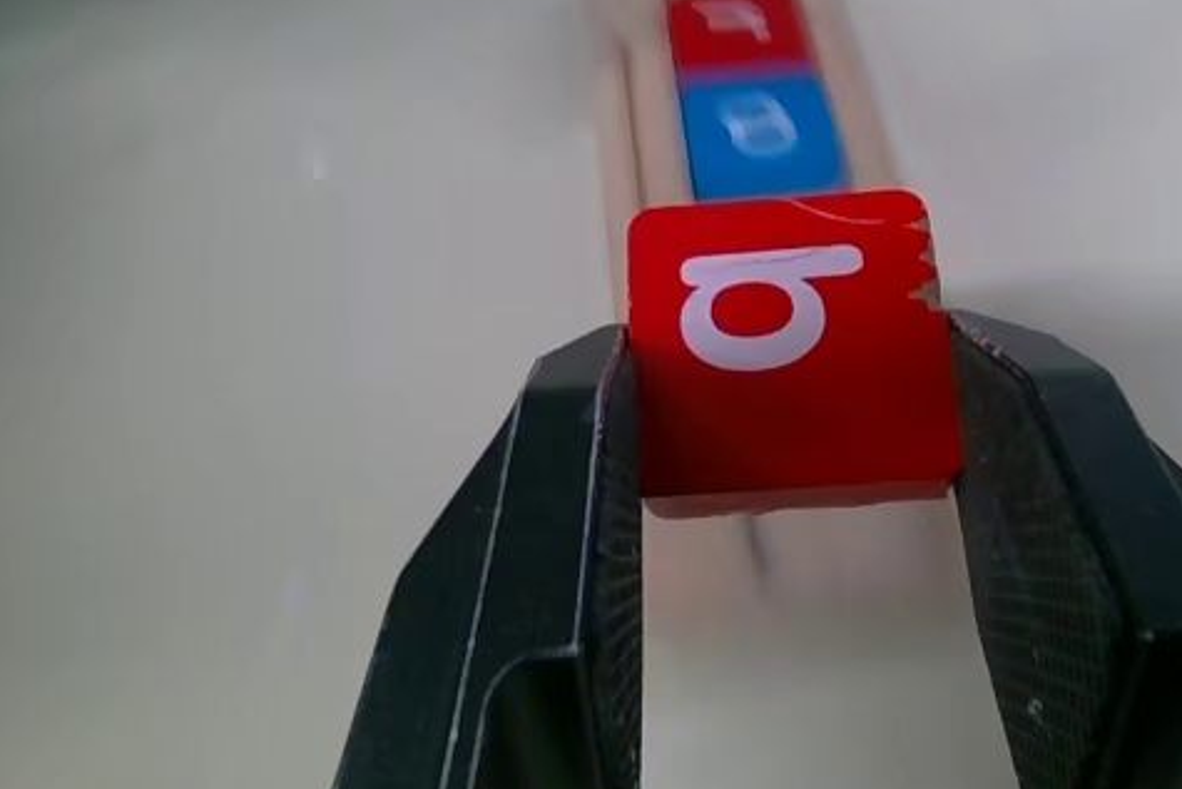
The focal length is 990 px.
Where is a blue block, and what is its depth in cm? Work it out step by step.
Position in the image: (757, 130)
Edges: (688, 145), (834, 127)
Apparent span = sqrt((834 - 688)**2 + (145 - 127)**2) = 147 px
Real span ~ 3.1 cm
Depth = focal length * real span / apparent span = 990 * 3.1 / 147 = 20.9 cm
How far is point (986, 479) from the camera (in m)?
0.08
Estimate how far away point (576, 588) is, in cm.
6.2
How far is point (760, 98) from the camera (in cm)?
21.6
